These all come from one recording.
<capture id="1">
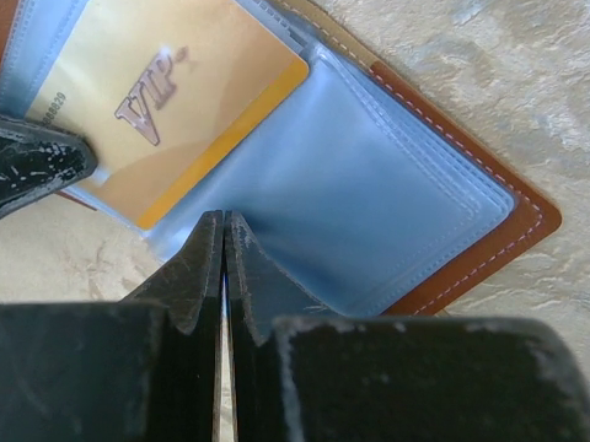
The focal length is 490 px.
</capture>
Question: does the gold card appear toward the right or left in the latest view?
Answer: left

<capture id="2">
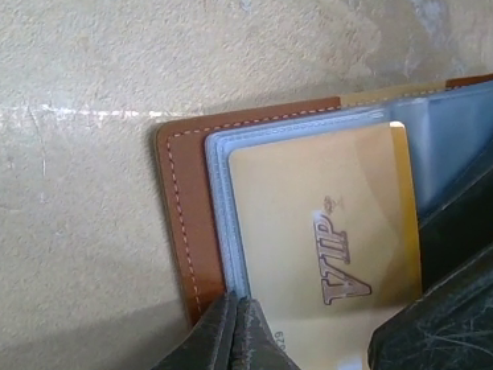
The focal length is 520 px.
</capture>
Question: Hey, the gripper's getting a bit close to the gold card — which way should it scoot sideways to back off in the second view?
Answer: left

